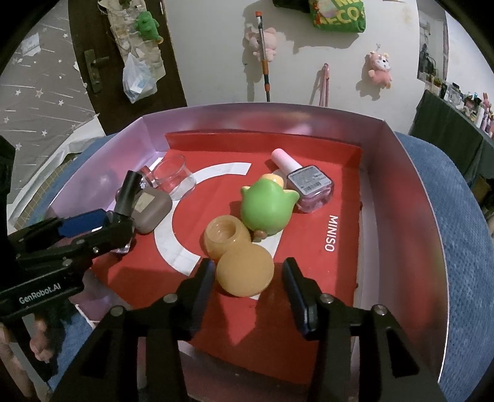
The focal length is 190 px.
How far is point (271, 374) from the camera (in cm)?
8.3
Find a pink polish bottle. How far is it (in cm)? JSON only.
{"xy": [304, 182], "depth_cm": 15.1}
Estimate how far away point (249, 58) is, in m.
0.942
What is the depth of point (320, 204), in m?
0.156
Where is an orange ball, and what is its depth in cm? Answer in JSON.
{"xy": [245, 269], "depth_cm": 11.1}
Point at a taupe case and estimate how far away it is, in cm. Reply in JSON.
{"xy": [151, 210], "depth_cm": 16.2}
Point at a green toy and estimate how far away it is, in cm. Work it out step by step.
Position in the image: (267, 210)
Opposite edges: (241, 220), (293, 190)
Size in the image = sqrt((293 - 241)^2 + (220 - 190)^2) = 60 px
True size ≈ 4.5 cm
Distance = focal length * true size / size in the image = 190 * 4.5 / 60 = 14.2 cm
